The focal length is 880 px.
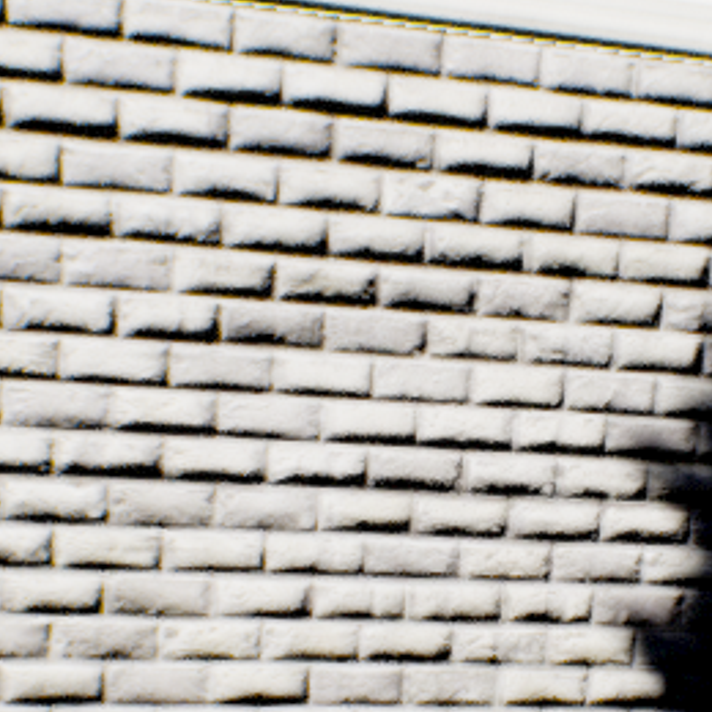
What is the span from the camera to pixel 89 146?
7.63 feet

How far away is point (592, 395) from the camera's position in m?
2.30

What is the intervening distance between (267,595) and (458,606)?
51 cm

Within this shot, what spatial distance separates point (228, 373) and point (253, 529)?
40cm

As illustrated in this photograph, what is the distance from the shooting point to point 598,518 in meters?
2.29

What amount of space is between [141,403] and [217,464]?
237 mm

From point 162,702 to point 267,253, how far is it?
3.89 feet

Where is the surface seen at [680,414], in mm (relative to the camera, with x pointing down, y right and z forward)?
(161, 890, 2297)

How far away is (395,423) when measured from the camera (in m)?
2.30

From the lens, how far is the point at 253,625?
2.29 metres

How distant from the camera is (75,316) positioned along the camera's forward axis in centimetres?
231

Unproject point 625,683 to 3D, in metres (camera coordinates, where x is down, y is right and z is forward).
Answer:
(0.92, 0.75, 2.27)

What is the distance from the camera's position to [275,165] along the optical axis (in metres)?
2.32

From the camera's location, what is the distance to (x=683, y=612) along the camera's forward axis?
2.28 metres

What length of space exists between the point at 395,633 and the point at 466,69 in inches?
58.0

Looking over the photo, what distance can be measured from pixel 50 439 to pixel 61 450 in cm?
4

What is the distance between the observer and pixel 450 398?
2301 millimetres

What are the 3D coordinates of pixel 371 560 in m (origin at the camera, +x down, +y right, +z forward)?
(0.55, 0.04, 2.29)
